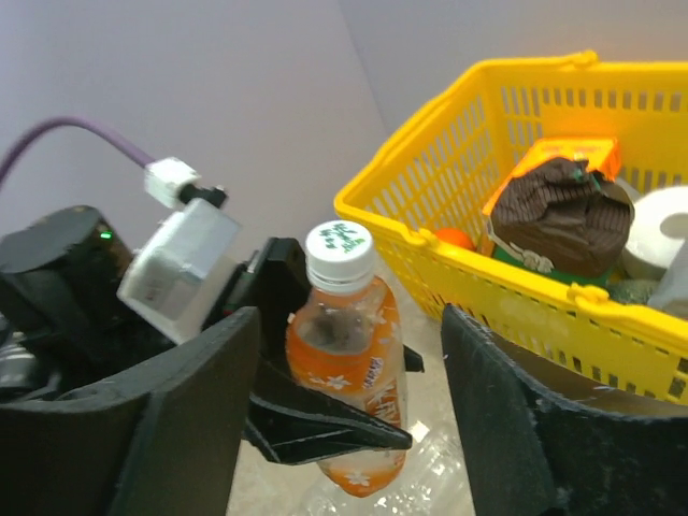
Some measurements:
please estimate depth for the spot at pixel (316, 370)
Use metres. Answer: 0.21 m
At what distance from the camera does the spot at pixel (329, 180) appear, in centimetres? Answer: 87 cm
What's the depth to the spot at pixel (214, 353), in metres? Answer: 0.10 m
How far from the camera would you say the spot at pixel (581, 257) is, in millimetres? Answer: 342 mm
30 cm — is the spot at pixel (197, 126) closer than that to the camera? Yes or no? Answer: No
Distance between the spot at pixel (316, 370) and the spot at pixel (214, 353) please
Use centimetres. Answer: 11 cm
